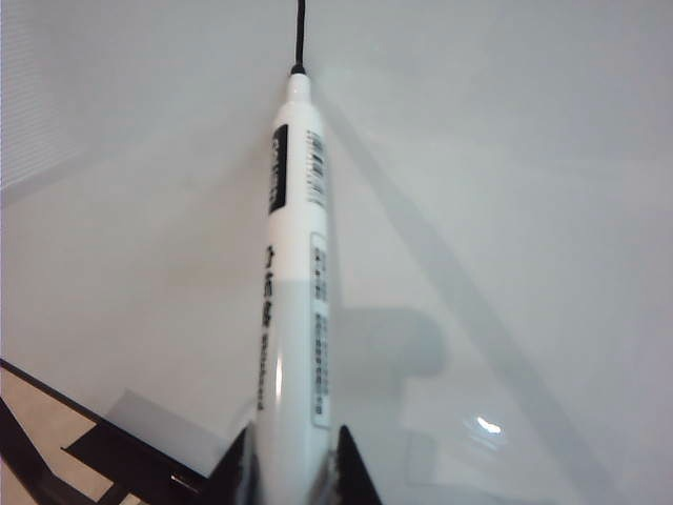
est. distance the marker pen @ (297, 274) to pixel (588, 466) = 0.15 metres.
pixel (547, 145) vs pixel (305, 342) nearer = Pixel (305, 342).
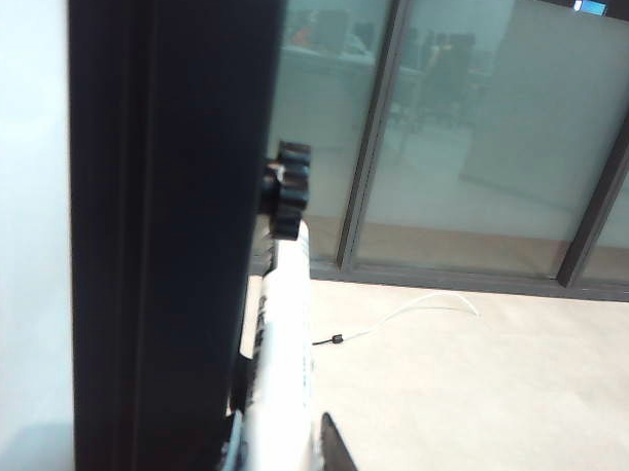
est. distance pixel (515, 130) to the post @ (174, 241) = 1.80 metres.
pixel (321, 404) vs the post @ (174, 241) nearer = The post @ (174, 241).
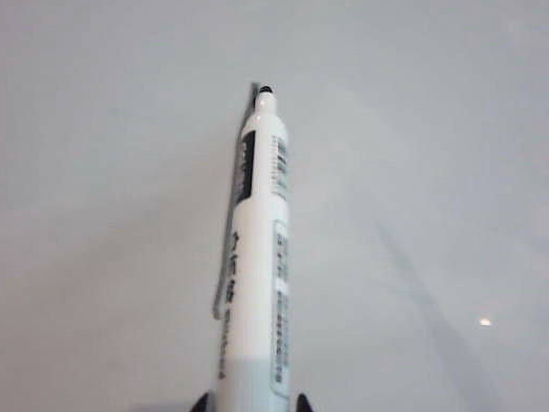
est. distance pixel (209, 150) to the marker pen @ (257, 284) = 0.12 metres.
the marker pen @ (257, 284) vs pixel (112, 294) nearer = The marker pen @ (257, 284).
